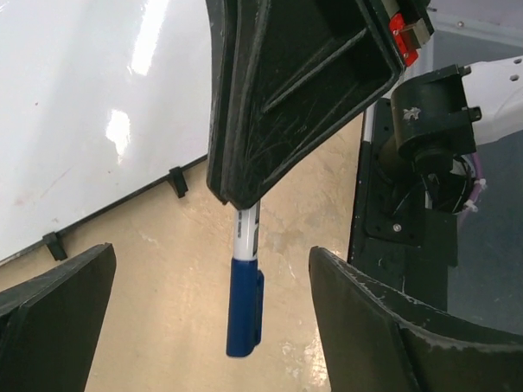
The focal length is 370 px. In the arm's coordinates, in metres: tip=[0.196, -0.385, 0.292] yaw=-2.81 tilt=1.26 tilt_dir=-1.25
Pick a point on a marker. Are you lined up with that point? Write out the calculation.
Marker: at (247, 277)
Where the gripper would land, going straight down: (215, 320)
Gap right in the picture: about 0.015 m
Gap up in the picture: about -0.009 m, ignoring height (the point only appears above the landing spot because of the viewpoint)
Picture right, in the arm's axes = (cos(yaw), sin(yaw)) = (cos(-2.81), sin(-2.81)) = (-0.946, -0.326)
Picture up, in the arm's axes = (-sin(yaw), cos(yaw)) = (0.326, -0.946)
Move = gap right * picture right + gap up * picture up = 0.015 * (-0.946, -0.326) + (-0.009) * (0.326, -0.946) = (-0.017, 0.004) m
Goal = tip + move = (0.196, -0.385) + (-0.017, 0.004) = (0.179, -0.381) m
Distance to move = sqrt((-0.017)^2 + 0.004^2) = 0.017 m
Lined up (within 0.02 m)? 0.017 < 0.02, so yes
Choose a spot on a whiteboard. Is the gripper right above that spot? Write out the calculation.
Whiteboard: at (34, 95)
Where the gripper would land, going straight down: (215, 320)
Gap right in the picture: about -0.186 m
Gap up in the picture: about 0.205 m
Picture right, in the arm's axes = (cos(yaw), sin(yaw)) = (cos(-2.81), sin(-2.81)) = (-0.946, -0.326)
Picture up, in the arm's axes = (-sin(yaw), cos(yaw)) = (0.326, -0.946)
Move = gap right * picture right + gap up * picture up = -0.186 * (-0.946, -0.326) + 0.205 * (0.326, -0.946) = (0.243, -0.133) m
Goal = tip + move = (0.196, -0.385) + (0.243, -0.133) = (0.439, -0.518) m
Distance to move = sqrt(0.243^2 + (-0.133)^2) = 0.277 m
Lined up (within 0.02 m)? 0.277 >= 0.02, so no
